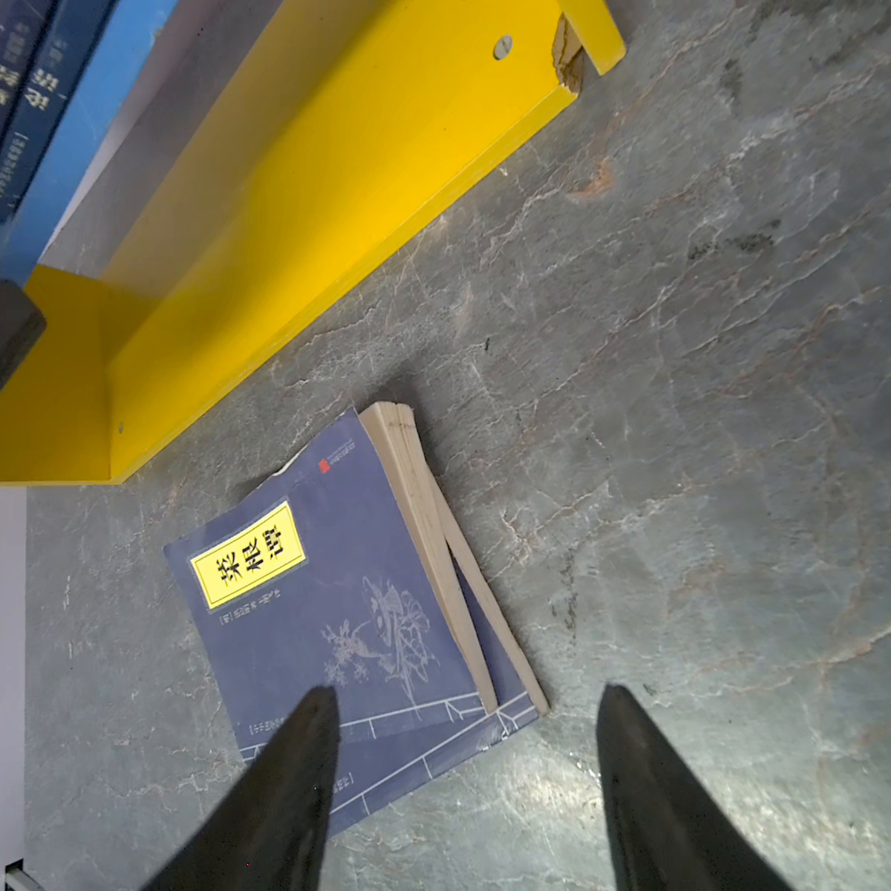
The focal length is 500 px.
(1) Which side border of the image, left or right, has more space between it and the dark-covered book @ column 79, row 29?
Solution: Right.
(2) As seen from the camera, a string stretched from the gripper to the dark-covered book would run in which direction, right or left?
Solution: Left.
